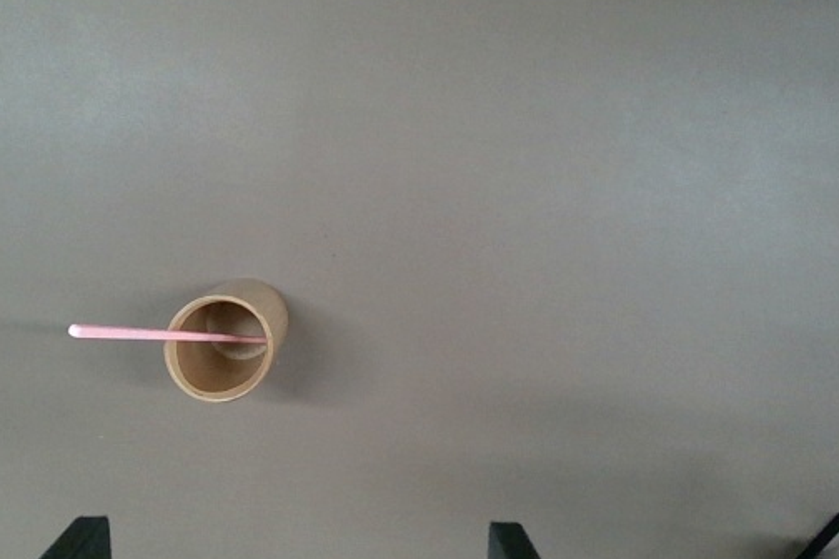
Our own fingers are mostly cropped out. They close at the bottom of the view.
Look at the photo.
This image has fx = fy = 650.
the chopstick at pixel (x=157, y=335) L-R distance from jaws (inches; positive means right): -4.7
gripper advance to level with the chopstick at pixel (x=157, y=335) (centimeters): 29.4
